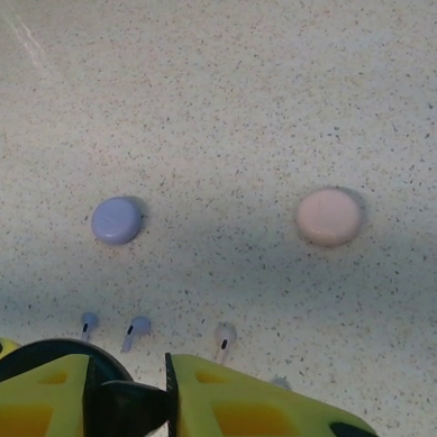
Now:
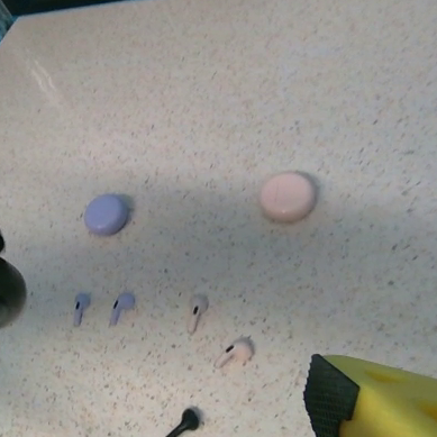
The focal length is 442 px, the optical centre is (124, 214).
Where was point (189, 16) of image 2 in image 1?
out of view
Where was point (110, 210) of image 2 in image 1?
[122, 217]
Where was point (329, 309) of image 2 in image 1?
[377, 352]
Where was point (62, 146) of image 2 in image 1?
[62, 134]
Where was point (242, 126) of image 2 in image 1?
[272, 127]
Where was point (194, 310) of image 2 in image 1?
[223, 344]
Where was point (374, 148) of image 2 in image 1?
[427, 167]
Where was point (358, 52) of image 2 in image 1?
[407, 50]
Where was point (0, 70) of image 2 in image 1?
out of view
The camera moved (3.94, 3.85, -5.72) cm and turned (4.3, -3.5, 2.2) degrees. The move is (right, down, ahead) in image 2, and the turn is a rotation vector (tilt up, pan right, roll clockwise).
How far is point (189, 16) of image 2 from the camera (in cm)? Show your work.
Match in image 1: out of view, so can't triangulate
Depth ≈ 63.8 cm
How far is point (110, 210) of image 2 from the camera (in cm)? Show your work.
Match in image 1: (122, 217)
Lens distortion: small
With the camera's turn undone = (122, 217) rotated by (-4.3, 3.5, -2.2) degrees = (150, 250)
Shift in x = 150 - 110 = 40 px
Pixels from centre = 150 - 124 = 26 px
Depth = (focal length × move right - pixels from centre × move ahead) / shift = (442 × 3.94 - 26 × (-5.72)) / 40 = (1741.48 - (-148.72)) / 40 = 1890.2 / 40 = 47.3 cm
